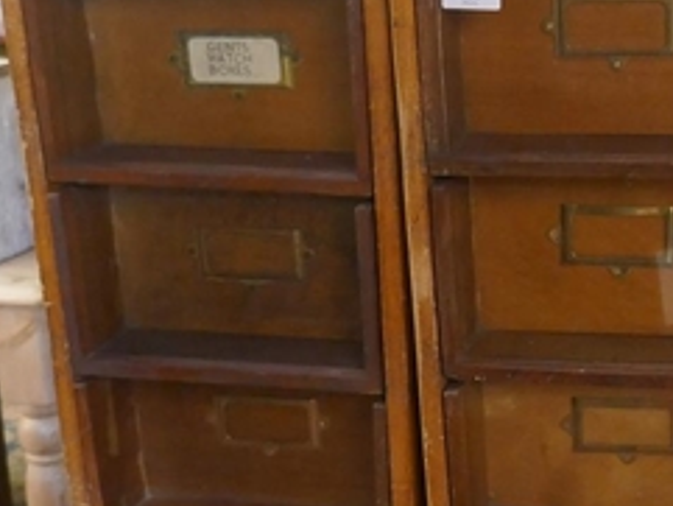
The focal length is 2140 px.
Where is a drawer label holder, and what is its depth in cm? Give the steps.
Pixel: (235, 60)
Edges: (171, 57), (297, 62)
Size in the image = sqrt((297 - 171)**2 + (62 - 57)**2) = 126 px
True size ~ 7.7 cm
Depth = focal length * true size / size in the image = 2140 * 7.7 / 126 = 130.8 cm
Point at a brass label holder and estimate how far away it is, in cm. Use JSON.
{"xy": [615, 48], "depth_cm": 126.5}
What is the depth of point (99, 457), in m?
1.39
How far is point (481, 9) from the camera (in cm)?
127.1
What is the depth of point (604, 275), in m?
1.32
